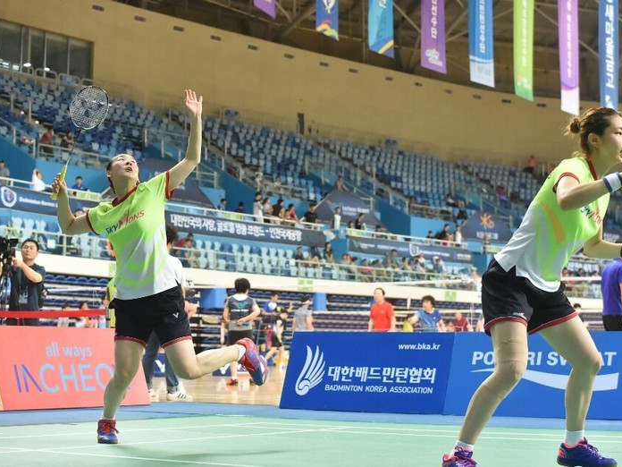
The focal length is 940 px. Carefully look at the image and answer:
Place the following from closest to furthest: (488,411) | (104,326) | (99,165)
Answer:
1. (488,411)
2. (104,326)
3. (99,165)

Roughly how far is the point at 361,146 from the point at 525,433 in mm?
32639

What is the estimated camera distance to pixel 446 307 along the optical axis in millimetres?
30436

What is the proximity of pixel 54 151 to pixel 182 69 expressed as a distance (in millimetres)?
9850

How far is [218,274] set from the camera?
25379 millimetres

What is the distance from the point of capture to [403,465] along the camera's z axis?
5336 millimetres

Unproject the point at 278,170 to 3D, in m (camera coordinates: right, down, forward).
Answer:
(-1.21, -2.34, 34.76)

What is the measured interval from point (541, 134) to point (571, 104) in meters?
22.6

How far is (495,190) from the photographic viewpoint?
138ft

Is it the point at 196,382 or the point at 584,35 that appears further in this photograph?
the point at 584,35

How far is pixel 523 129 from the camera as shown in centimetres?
4542

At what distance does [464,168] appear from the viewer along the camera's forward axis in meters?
42.9

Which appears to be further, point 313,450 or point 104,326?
point 104,326

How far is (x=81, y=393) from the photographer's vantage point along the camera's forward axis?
1030 centimetres

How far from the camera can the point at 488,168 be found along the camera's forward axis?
43.2 m

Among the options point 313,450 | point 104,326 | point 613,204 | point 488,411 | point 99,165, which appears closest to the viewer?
point 488,411

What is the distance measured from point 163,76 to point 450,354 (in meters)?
27.3

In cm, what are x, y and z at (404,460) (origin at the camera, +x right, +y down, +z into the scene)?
(56, 136, 561)

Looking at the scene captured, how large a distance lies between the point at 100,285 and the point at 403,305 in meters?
11.0

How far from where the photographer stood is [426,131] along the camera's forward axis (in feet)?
141

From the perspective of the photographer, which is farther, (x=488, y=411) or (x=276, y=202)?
(x=276, y=202)

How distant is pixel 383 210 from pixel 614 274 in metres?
26.0

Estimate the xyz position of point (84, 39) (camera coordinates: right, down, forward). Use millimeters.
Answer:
(-7927, -6771, 32843)
